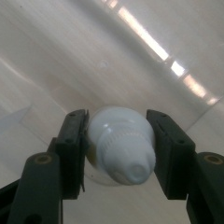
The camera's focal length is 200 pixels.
Would a 0.01 m slot accommodate the white screw-capped tube at (120,150) widthwise?
Answer: no
What distance is the white screw-capped tube at (120,150) from the camera at (meters)?
Answer: 0.071 m
